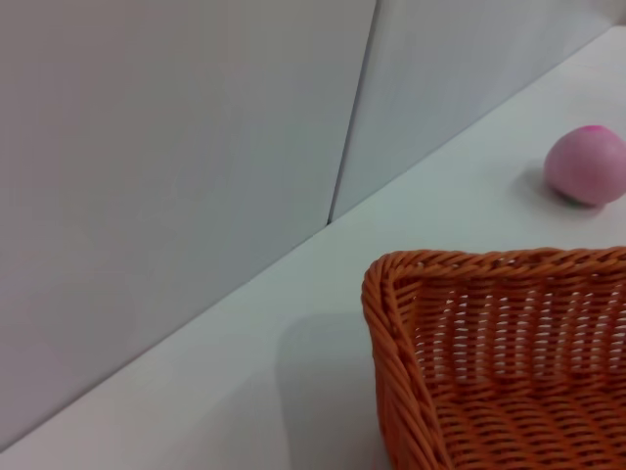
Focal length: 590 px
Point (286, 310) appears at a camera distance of 15.9 in.
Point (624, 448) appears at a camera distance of 13.9 in.
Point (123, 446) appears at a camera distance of 12.8 in.
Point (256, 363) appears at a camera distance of 14.6 in.
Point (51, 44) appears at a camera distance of 8.3 in.
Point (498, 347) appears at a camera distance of 14.7 in.
